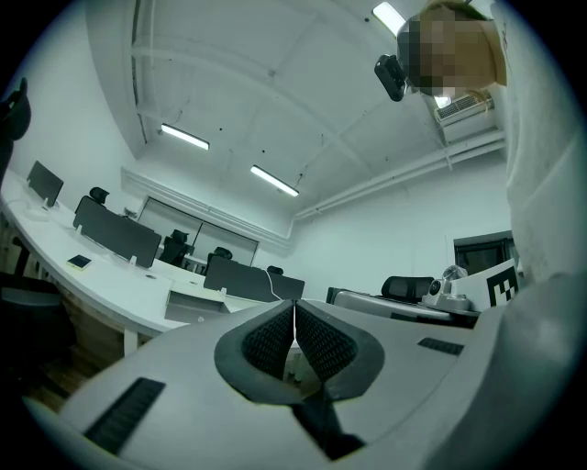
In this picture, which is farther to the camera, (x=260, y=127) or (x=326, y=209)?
(x=326, y=209)

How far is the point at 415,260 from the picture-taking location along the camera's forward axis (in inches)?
63.28

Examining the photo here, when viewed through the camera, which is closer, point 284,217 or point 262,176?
point 262,176

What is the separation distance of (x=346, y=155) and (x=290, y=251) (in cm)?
310.6

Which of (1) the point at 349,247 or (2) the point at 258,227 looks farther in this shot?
(2) the point at 258,227

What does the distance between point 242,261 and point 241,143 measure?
3124 millimetres

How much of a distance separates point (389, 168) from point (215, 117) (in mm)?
3697

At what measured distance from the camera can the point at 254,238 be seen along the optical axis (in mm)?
4099

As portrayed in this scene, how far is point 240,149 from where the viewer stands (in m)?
2.791

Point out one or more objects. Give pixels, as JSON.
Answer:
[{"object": "box", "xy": [195, 307]}]

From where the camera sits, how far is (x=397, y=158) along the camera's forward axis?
205.4 centimetres

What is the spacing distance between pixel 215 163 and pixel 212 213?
55.40 inches

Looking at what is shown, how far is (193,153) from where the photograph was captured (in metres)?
2.986

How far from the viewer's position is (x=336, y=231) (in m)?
3.164

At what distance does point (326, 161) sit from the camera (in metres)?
2.689

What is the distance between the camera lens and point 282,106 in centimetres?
170.4

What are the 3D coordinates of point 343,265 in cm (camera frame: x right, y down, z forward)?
(100.6, 63.3, 264.1)

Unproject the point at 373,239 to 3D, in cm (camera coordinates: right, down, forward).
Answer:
(147.0, 9.1, 232.0)
